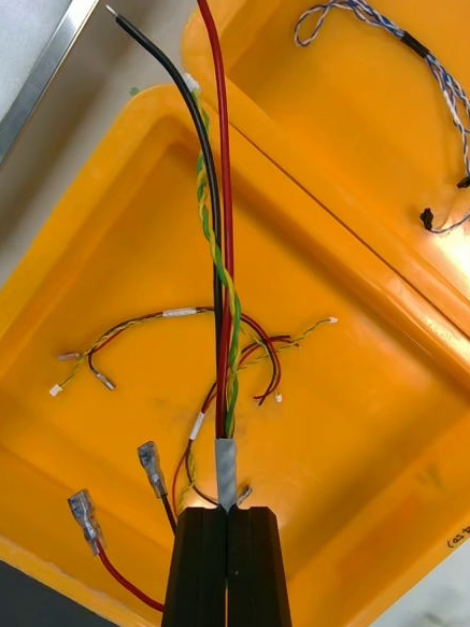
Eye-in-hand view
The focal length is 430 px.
How far is pixel <1, 497> from me, looking through this camera? Answer: Approximately 11.7 in
Depth to pixel <103, 308>, please. Answer: Approximately 11.8 in
Give me the depth of pixel <23, 144>. Answer: Approximately 10.7 in
What's the distance from my viewpoint to pixel <125, 367>? Answer: Approximately 12.3 in
